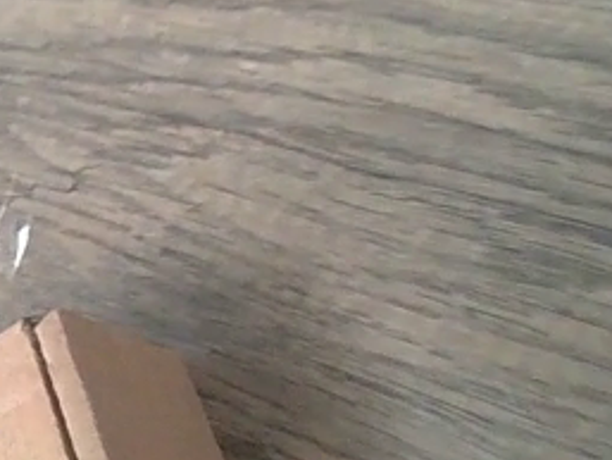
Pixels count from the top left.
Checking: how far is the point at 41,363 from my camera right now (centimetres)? Roughly 16.1 cm from the viewpoint.
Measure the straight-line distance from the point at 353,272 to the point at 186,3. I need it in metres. Around 0.084 m.
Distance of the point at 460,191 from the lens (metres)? It's 0.194 m away.
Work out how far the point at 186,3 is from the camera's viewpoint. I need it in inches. About 9.2 in.
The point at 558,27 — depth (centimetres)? I'd say 19.6 cm.
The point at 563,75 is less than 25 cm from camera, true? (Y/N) Y
